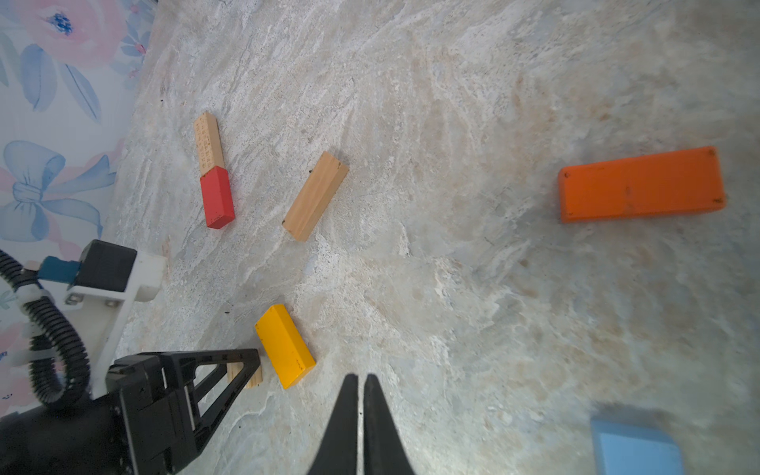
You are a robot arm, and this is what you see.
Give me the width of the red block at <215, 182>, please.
32 mm

